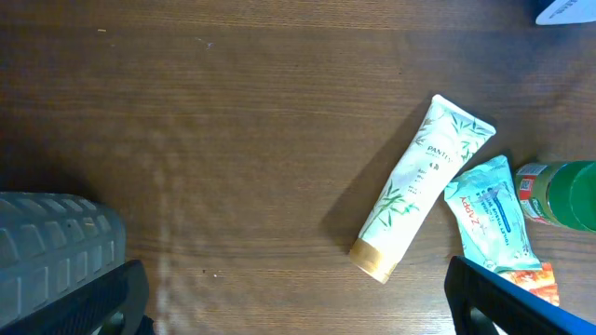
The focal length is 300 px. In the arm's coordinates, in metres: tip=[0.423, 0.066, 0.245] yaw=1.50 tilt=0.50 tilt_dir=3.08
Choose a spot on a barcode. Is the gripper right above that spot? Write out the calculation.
Barcode: at (533, 168)
Going straight down, the gripper lands at: (298, 207)
Error right in the picture ≈ 0.253 m
Error up in the picture ≈ 0.047 m
Picture right, in the arm's axes = (cos(yaw), sin(yaw)) = (cos(1.50), sin(1.50)) = (0.071, 0.997)
Picture up, in the arm's axes = (-sin(yaw), cos(yaw)) = (-0.997, 0.071)
Move = error right · picture right + error up · picture up = 0.253 · (0.071, 0.997) + 0.047 · (-0.997, 0.071) = (-0.029, 0.256) m
Goal = tip + move = (0.423, 0.066) + (-0.029, 0.256) = (0.394, 0.322) m
Distance to move = √((-0.029)² + 0.256²) = 0.258 m
Lined up (within 0.02 m)? 0.258 ≥ 0.02, so no
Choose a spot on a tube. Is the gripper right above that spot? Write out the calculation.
Tube: at (452, 135)
Going straight down, the gripper lands at: (298, 207)
Error right in the picture ≈ 0.166 m
Error up in the picture ≈ 0.082 m
Picture right, in the arm's axes = (cos(yaw), sin(yaw)) = (cos(1.50), sin(1.50)) = (0.071, 0.997)
Picture up, in the arm's axes = (-sin(yaw), cos(yaw)) = (-0.997, 0.071)
Move = error right · picture right + error up · picture up = 0.166 · (0.071, 0.997) + 0.082 · (-0.997, 0.071) = (-0.070, 0.171) m
Goal = tip + move = (0.423, 0.066) + (-0.070, 0.171) = (0.353, 0.237) m
Distance to move = √((-0.070)² + 0.171²) = 0.185 m
Lined up (within 0.02 m)? 0.185 ≥ 0.02, so no
